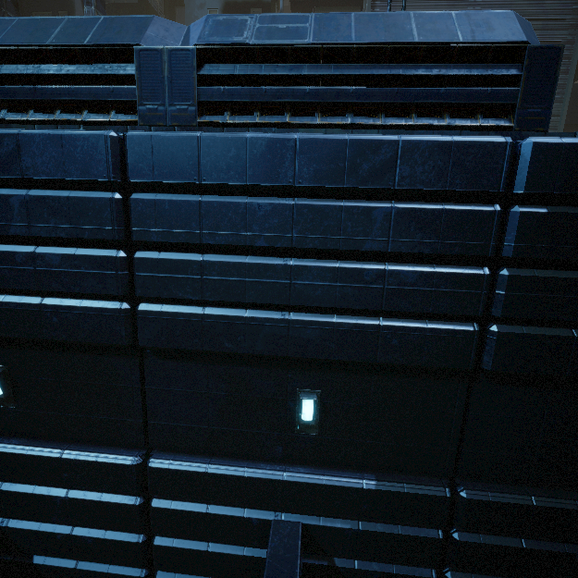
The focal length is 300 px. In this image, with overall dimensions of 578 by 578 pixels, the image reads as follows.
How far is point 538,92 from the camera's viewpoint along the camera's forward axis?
4392 mm

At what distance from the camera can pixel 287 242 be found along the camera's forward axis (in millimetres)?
4730

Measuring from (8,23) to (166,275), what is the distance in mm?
5408

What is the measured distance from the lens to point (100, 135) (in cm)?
465

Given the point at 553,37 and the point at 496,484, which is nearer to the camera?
the point at 496,484

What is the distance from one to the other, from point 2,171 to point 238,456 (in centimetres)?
660

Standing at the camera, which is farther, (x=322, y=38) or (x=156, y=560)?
(x=156, y=560)

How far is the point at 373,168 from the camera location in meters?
4.40

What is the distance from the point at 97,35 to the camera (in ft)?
16.3

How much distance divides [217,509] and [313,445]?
93.9 inches

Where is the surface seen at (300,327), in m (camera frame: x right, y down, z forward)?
(0.19, 0.65, 5.00)

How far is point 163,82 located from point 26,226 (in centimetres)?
334

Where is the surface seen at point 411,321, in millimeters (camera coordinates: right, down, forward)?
(2014, 529, 4876)

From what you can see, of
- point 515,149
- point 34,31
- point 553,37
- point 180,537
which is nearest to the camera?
point 515,149

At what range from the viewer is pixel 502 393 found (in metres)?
5.15

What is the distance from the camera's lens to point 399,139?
429 centimetres

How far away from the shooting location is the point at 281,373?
5.43 m

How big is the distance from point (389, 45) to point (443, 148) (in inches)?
70.4

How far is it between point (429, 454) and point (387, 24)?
7431mm

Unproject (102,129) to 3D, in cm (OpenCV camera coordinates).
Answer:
(-318, -271, 504)

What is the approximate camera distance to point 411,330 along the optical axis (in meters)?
4.85

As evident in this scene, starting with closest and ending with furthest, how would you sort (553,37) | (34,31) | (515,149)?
(515,149) → (34,31) → (553,37)

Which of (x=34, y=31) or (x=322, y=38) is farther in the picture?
(x=34, y=31)
